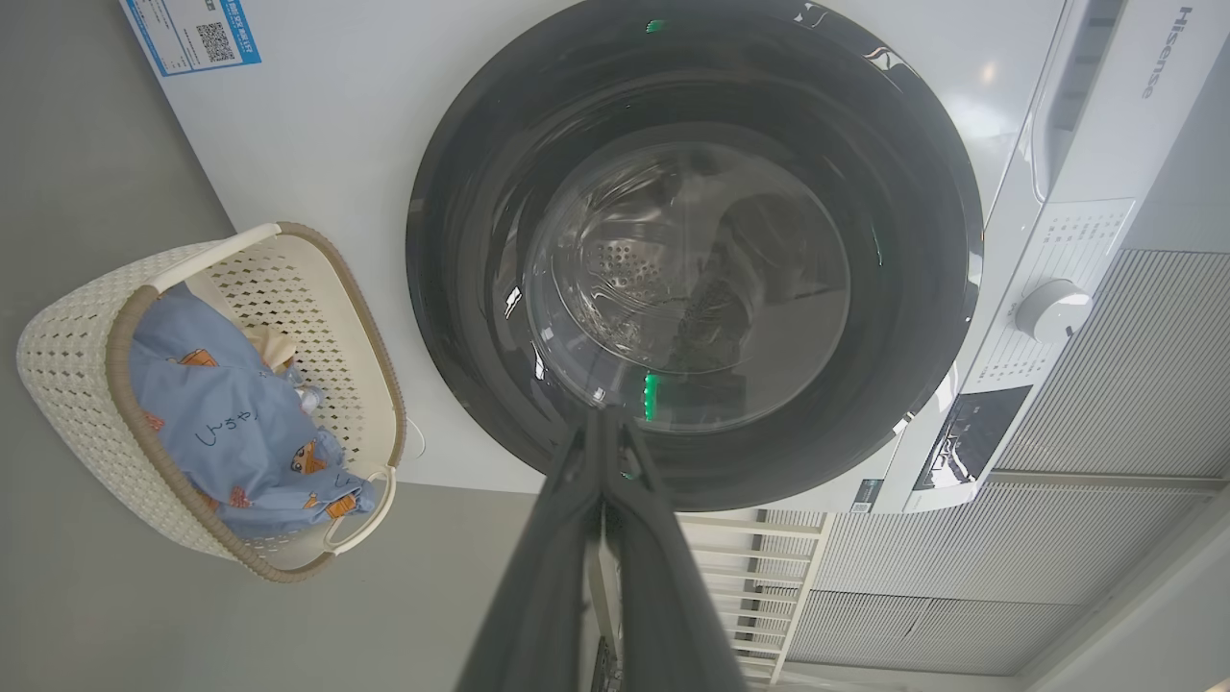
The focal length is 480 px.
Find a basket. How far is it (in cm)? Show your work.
Position in the image: (271, 277)
Opposite edges: (143, 260), (335, 555)
Size in the image = √((335 - 143)² + (555 - 260)²) = 352 px
True size ≈ 29.1 cm
Distance from the camera = focal length × true size / size in the image = 480 × 29.1 / 352 = 39.7 cm
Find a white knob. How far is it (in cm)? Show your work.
Position in the image: (1052, 313)
Opposite edges: (1033, 337), (1073, 284)
Size in the image = √((1073 - 1033)² + (337 - 284)²) = 66 px
True size ≈ 5.1 cm
Distance from the camera = focal length × true size / size in the image = 480 × 5.1 / 66 = 37.1 cm
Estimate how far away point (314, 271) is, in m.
0.436
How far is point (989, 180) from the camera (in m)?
0.338
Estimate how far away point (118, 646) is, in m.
0.365
